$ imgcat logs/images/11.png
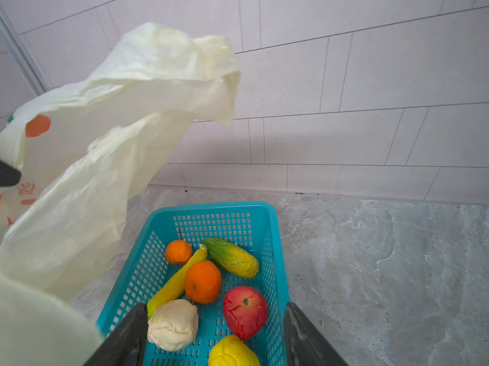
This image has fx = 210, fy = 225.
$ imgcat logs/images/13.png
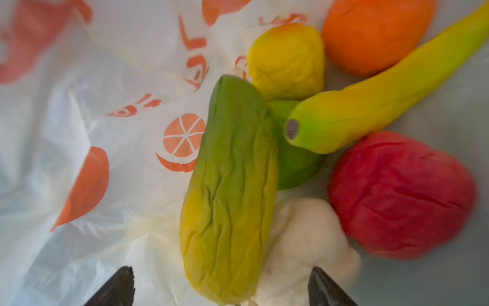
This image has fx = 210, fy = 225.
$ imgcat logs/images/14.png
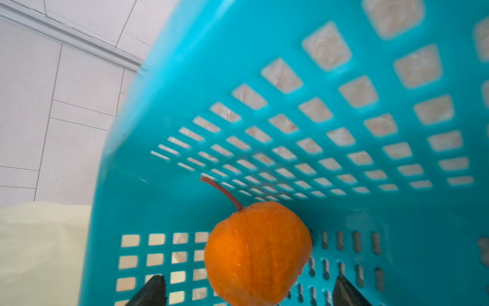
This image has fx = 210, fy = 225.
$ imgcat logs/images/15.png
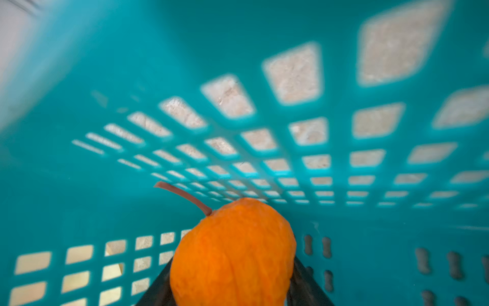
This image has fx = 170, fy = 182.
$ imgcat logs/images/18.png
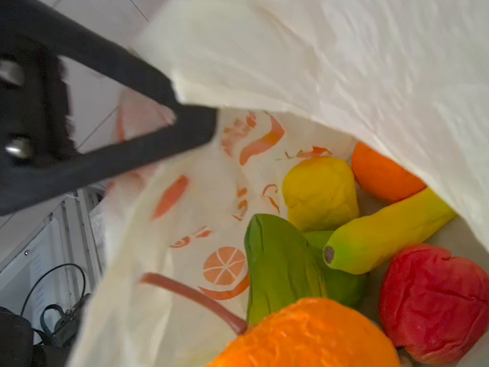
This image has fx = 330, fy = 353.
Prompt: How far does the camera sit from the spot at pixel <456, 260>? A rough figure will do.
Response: 0.17 m

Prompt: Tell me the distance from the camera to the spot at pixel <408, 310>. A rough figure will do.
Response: 0.17 m

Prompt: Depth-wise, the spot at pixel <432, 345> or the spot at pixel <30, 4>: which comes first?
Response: The spot at pixel <30, 4>

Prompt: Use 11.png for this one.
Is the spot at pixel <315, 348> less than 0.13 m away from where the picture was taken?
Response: Yes

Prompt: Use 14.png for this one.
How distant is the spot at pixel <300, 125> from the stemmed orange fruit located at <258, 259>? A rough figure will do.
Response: 0.07 m

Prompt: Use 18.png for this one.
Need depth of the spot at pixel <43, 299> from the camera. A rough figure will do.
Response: 0.51 m

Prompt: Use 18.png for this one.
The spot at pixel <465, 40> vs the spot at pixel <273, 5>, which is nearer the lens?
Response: The spot at pixel <465, 40>

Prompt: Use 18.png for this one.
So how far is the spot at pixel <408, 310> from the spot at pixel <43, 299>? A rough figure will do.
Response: 0.52 m

